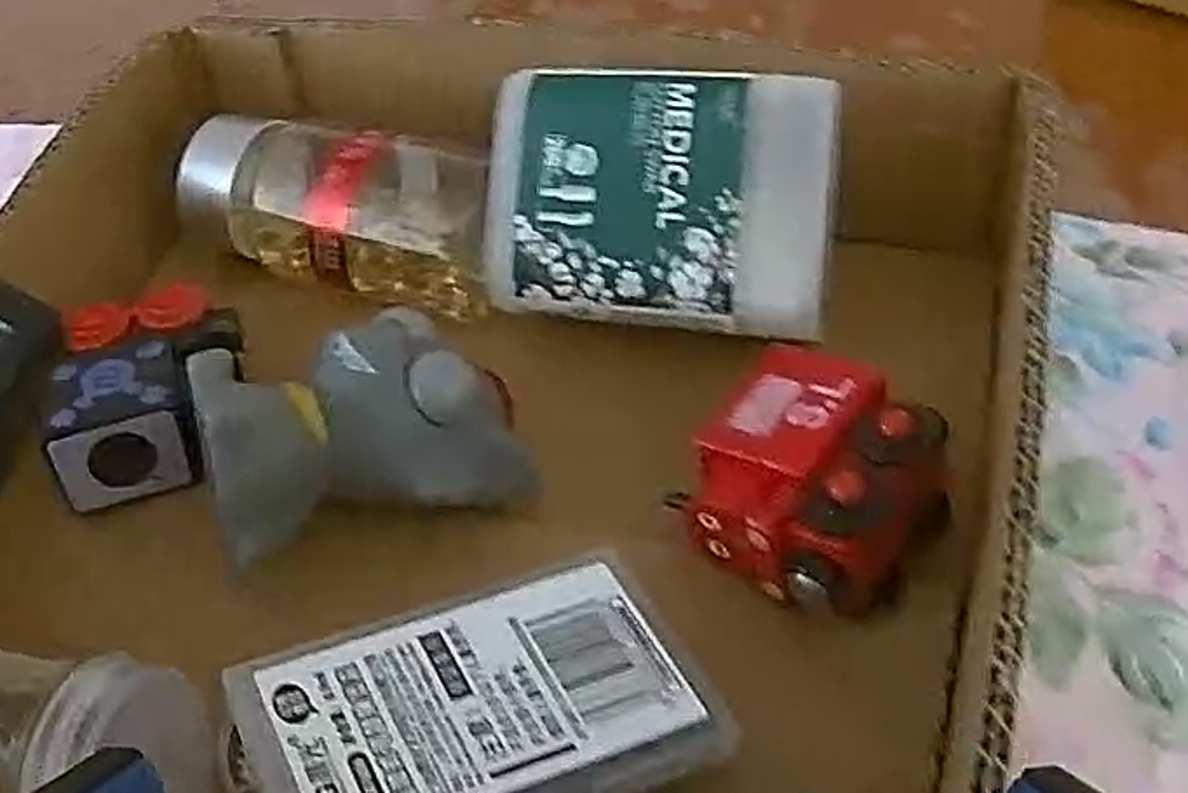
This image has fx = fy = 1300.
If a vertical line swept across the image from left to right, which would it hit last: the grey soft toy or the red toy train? The red toy train
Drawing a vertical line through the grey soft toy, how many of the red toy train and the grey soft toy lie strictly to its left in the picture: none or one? None
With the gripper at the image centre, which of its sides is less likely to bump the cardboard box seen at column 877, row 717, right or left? Left
